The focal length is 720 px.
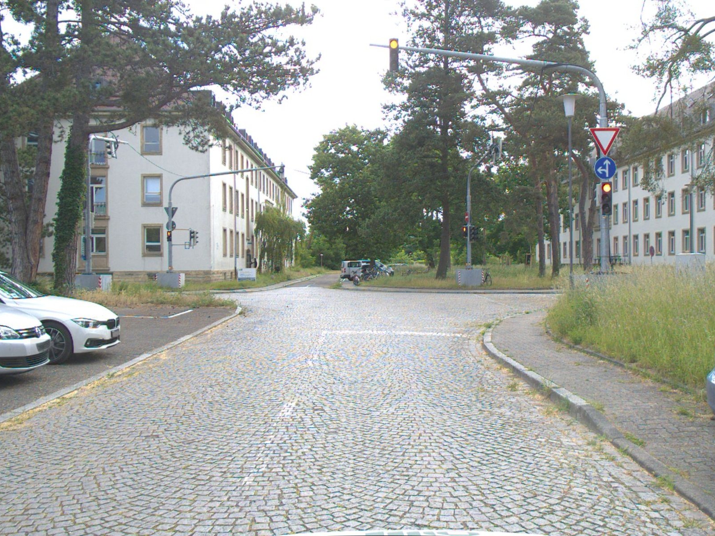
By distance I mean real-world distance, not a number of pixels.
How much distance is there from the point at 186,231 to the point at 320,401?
152 feet

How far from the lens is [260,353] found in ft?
41.8

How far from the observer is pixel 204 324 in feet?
63.5

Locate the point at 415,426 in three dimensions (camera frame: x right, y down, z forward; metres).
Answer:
(0.55, 1.43, 6.82)

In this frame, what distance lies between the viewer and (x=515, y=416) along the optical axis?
735 centimetres

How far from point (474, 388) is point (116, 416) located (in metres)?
4.20

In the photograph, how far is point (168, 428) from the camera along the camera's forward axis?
7.00 metres

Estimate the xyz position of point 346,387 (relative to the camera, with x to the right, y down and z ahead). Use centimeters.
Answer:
(-13, 143, 905)

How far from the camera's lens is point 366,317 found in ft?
66.8

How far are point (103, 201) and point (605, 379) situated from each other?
55.1 meters

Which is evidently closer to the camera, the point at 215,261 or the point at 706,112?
the point at 706,112

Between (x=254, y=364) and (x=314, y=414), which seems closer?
(x=314, y=414)

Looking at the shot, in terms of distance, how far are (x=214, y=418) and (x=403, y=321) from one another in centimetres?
1200

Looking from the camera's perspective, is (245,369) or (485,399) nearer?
(485,399)

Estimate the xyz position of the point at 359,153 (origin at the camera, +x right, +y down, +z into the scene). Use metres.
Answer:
(0.20, -9.41, 62.23)

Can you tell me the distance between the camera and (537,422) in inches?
283

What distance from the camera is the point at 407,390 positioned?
8926 millimetres

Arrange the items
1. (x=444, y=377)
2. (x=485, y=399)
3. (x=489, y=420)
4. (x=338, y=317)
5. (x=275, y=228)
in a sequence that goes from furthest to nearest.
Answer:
1. (x=275, y=228)
2. (x=338, y=317)
3. (x=444, y=377)
4. (x=485, y=399)
5. (x=489, y=420)

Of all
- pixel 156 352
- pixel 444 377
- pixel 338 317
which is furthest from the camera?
pixel 338 317

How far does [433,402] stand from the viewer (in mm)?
8110

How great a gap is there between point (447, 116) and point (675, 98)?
2242cm

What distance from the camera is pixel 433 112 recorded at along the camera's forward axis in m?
44.7

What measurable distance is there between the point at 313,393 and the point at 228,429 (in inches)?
67.6
